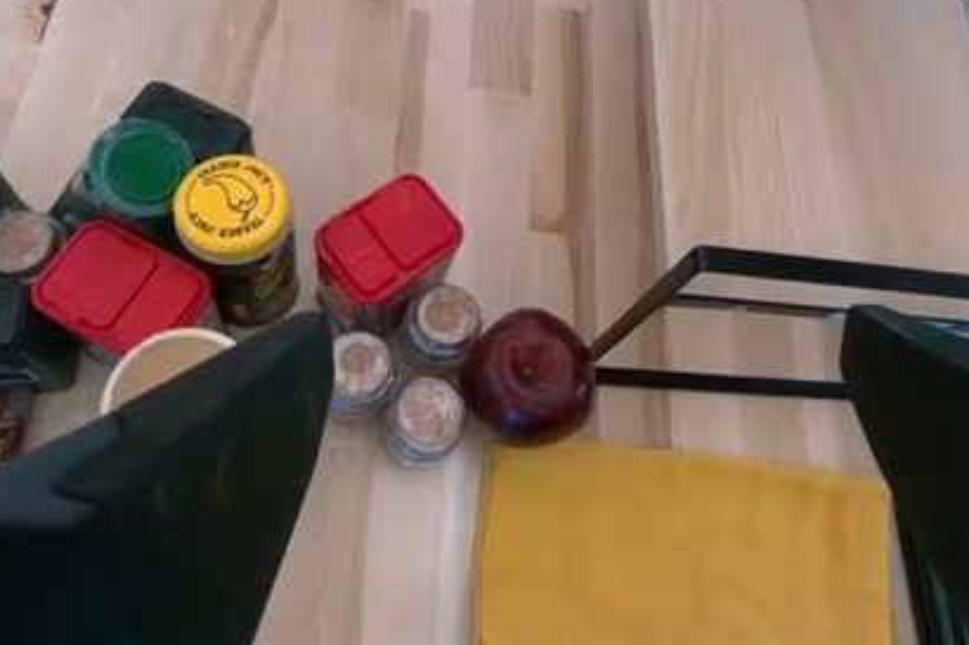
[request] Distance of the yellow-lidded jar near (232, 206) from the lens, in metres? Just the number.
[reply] 0.333
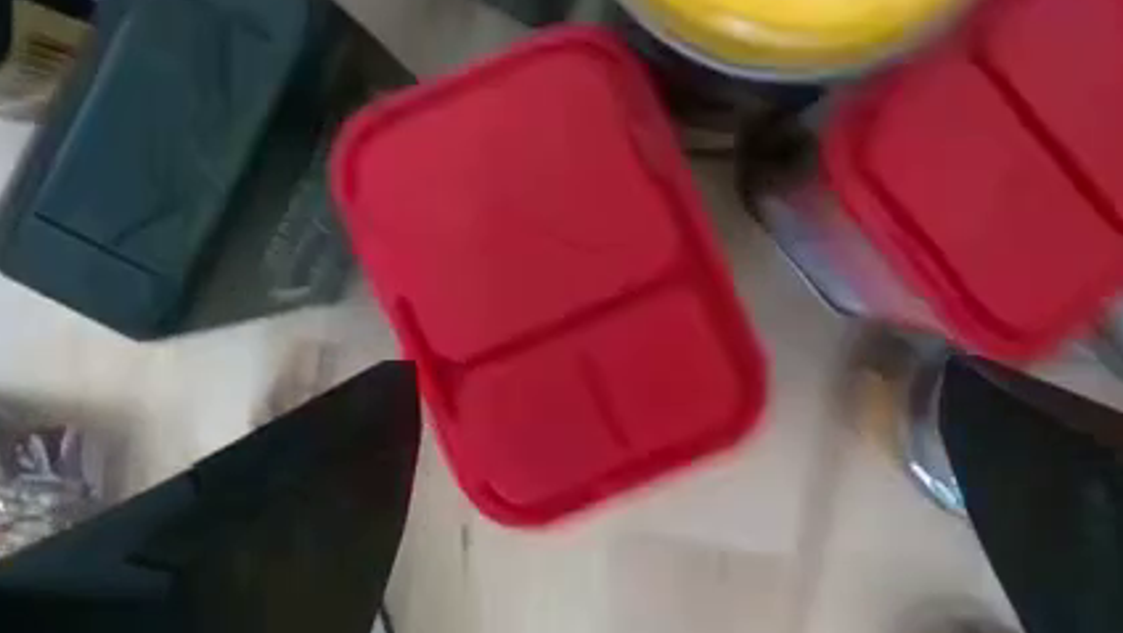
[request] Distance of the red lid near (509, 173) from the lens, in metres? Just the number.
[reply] 0.122
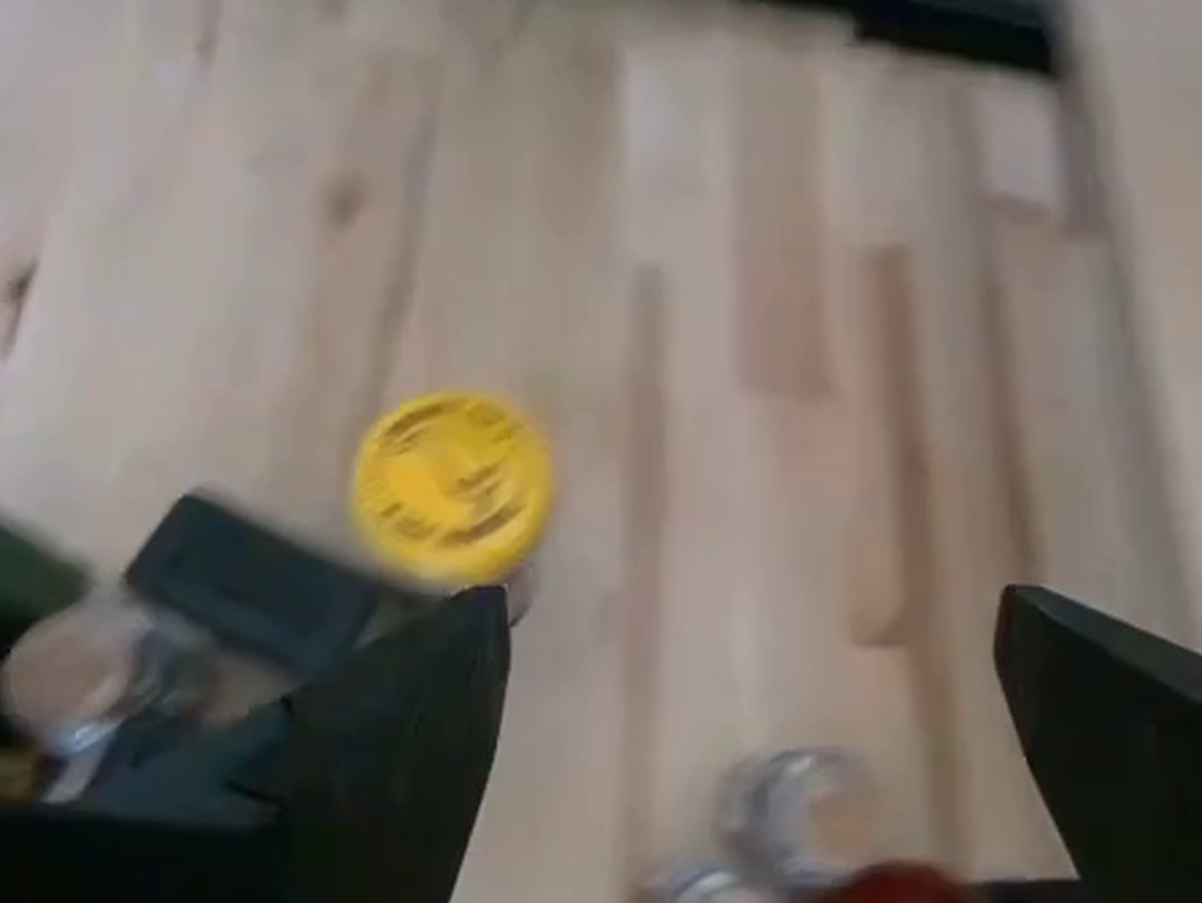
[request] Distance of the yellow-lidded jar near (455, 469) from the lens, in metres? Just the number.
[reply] 0.211
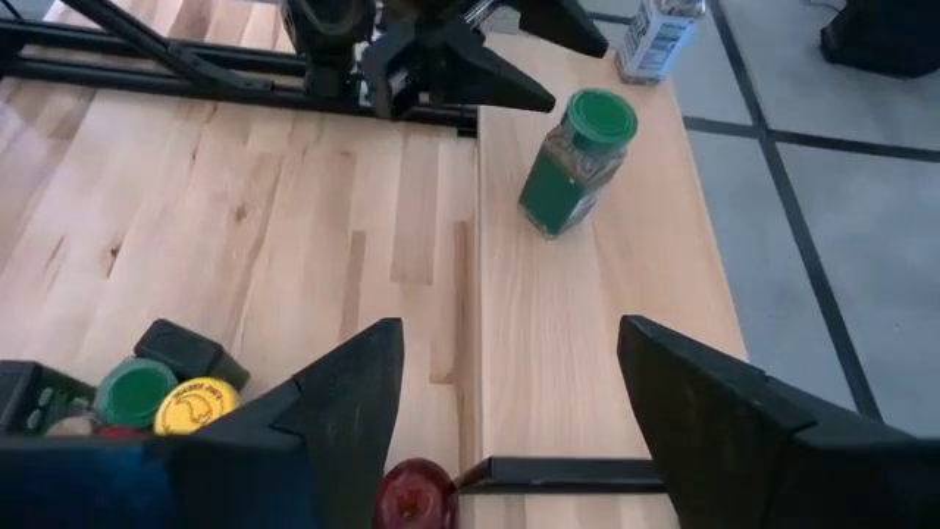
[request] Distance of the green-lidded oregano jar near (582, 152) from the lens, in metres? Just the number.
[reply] 0.294
